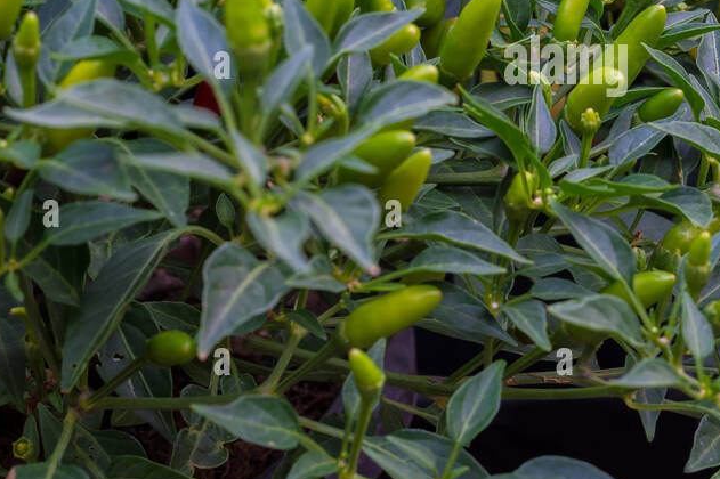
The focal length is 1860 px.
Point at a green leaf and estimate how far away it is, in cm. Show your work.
Location: (235, 293)
Endpoints: (200, 355), (256, 258)
Size in pixels = √((256 - 200)² + (355 - 258)²) = 112 px
True size ≈ 2.8 cm
Depth = focal length · true size / size in pixels = 1860 · 2.8 / 112 = 46.5 cm
